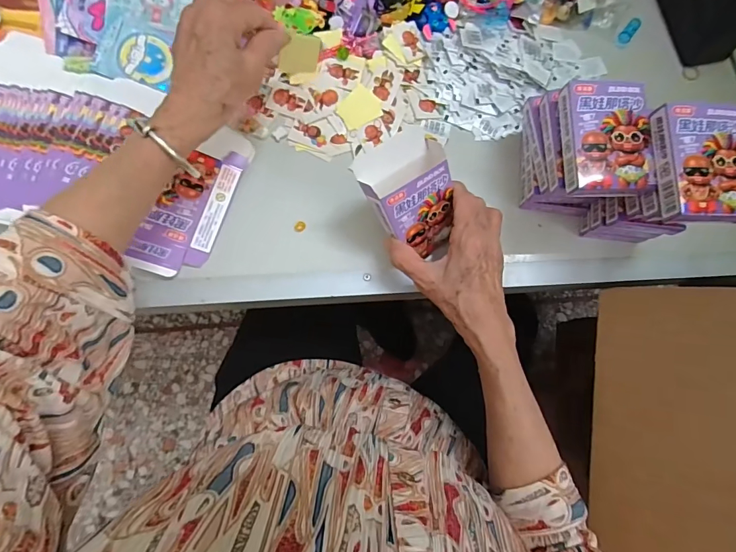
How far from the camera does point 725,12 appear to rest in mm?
418

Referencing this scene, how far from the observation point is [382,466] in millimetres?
287

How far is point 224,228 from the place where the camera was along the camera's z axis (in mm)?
418

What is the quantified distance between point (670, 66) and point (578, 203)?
0.23m

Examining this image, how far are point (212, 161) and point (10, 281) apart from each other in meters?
0.20

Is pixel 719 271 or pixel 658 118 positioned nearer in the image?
pixel 658 118

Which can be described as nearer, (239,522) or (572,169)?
(239,522)

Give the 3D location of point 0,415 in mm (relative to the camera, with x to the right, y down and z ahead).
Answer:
(-184, 71, 231)

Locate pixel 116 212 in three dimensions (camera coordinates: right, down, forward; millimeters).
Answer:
(-171, -44, 305)

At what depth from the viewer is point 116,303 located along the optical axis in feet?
1.06

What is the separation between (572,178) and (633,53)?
10.68 inches

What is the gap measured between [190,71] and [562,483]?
43.2 centimetres

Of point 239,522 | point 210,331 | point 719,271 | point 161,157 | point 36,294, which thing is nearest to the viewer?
point 239,522

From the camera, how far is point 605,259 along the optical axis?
1.338ft

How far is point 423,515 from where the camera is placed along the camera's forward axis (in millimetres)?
261

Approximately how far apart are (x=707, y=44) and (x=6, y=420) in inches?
27.17

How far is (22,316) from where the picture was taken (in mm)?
276

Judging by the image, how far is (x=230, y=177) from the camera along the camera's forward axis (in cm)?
42.1

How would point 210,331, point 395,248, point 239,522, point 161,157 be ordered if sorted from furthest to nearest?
point 210,331 > point 395,248 > point 161,157 > point 239,522

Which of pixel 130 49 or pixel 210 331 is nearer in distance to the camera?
pixel 130 49

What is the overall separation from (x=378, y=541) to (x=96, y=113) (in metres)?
0.43

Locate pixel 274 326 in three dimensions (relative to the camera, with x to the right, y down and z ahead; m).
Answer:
(-0.122, 0.068, 0.570)

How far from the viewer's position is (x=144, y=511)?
0.24 m
